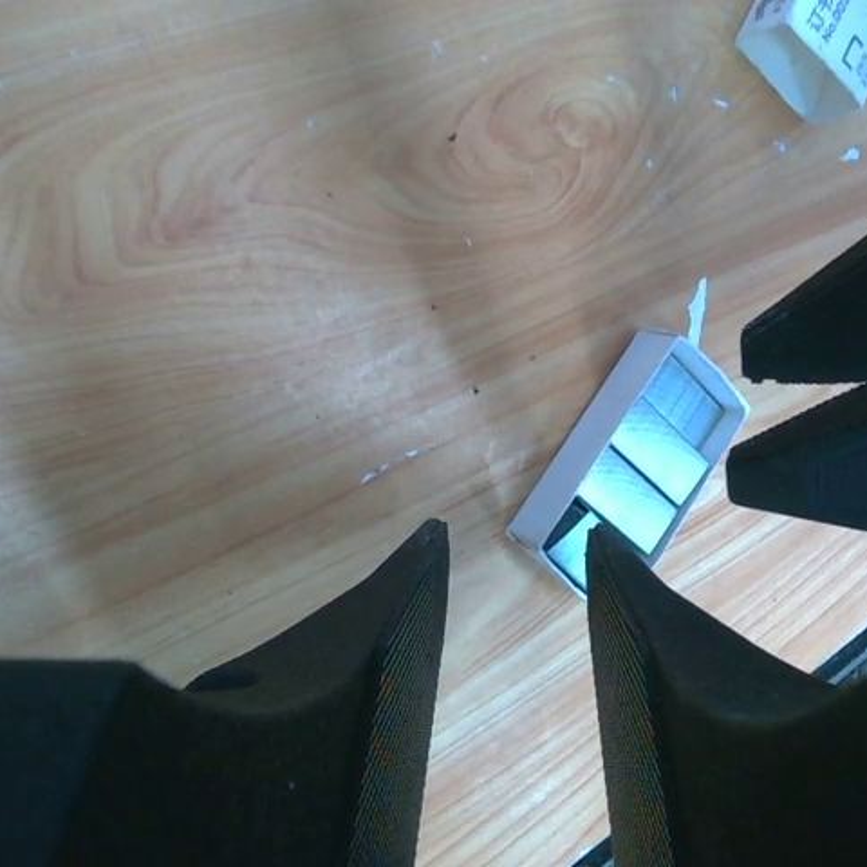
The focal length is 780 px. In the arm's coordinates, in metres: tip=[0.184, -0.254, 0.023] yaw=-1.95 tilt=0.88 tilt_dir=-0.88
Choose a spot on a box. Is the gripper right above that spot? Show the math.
Box: at (665, 414)
Where the gripper would land: (473, 519)
Gap right in the image ≈ 0.040 m
Gap up in the image ≈ 0.021 m
Image right, in the arm's axes = (cos(yaw), sin(yaw)) = (cos(-1.95), sin(-1.95)) = (-0.370, -0.929)
Image up, in the arm's axes = (-sin(yaw), cos(yaw)) = (0.929, -0.370)
Move = gap right · image right + gap up · image up = 0.040 · (-0.370, -0.929) + 0.021 · (0.929, -0.370) = (0.005, -0.045) m
Target = tip + move = (0.184, -0.254) + (0.005, -0.045) = (0.189, -0.299) m
Distance to move = √(0.005² + (-0.045)²) = 0.045 m
Lined up (within 0.02 m)? 0.045 ≥ 0.02, so no
